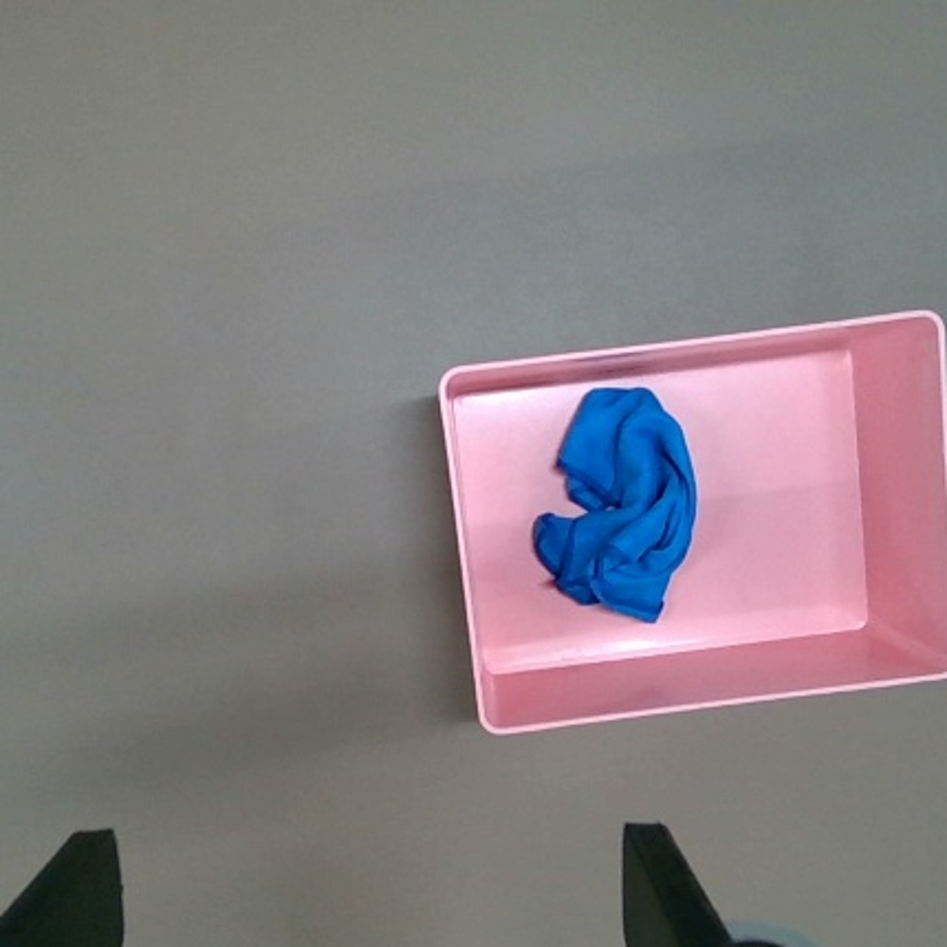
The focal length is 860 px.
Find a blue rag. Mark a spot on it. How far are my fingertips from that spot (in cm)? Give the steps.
Where the fingertips would meet: pixel (372, 842), depth ~ 16.4 cm
Blue rag: pixel (615, 556), depth ~ 60.5 cm
Ahead = object depth - fingertip depth = 60.5 - 16.4 = 44.1 cm
Right of the fingertips ~ 14.3 cm
Down from the fingertips ~ -4.3 cm
Distance = sqrt(ahead**2 + right**2 + down**2) = sqrt(44.1**2 + 14.3**2 + (-4.3)**2) = 46.6 cm
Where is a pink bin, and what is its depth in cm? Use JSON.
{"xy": [815, 578], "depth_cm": 64.9}
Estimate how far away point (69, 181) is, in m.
0.61
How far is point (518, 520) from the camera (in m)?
0.64
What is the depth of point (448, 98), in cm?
60.0
